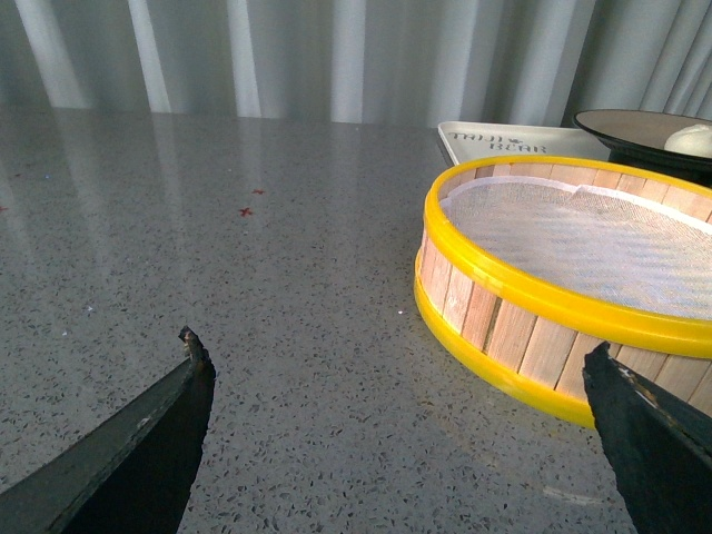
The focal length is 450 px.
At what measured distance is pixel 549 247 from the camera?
12.42 inches

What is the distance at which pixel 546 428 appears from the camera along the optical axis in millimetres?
218

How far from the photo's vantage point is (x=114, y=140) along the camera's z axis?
575mm

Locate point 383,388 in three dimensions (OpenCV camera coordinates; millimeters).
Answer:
(15, 61, 235)

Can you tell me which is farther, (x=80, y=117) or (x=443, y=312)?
(x=80, y=117)

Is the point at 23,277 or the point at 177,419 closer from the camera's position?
the point at 177,419

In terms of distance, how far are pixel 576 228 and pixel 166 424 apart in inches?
13.42

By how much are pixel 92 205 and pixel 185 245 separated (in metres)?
0.125

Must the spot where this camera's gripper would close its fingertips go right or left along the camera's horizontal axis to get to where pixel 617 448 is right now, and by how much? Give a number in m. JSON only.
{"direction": "right", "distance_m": 0.044}

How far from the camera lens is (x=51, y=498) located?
0.195 feet

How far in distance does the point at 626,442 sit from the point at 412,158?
51.5 cm

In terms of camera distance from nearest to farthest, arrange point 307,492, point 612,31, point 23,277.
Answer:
point 307,492 < point 23,277 < point 612,31

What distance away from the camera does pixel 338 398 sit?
8.95 inches

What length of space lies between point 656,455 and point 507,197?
30.9 centimetres

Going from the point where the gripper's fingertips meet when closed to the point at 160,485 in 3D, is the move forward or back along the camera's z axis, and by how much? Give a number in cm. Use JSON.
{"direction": "back", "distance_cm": 2.4}

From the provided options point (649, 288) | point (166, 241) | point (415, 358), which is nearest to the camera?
point (415, 358)

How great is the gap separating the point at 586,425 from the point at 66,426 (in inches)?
9.82

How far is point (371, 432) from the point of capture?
0.692 feet

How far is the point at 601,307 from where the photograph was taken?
19.1cm

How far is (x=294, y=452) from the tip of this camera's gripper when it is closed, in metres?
0.120

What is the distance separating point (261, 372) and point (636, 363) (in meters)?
0.181

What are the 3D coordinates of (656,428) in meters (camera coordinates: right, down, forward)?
(0.054, 0.028, 0.078)

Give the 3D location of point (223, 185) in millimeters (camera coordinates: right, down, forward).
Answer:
(-138, -92, 461)

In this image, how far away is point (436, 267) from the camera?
0.844 ft

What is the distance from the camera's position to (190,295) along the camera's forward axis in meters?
0.296

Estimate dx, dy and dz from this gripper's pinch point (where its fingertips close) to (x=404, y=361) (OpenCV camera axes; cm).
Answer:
(1.9, 2.8, 15.2)
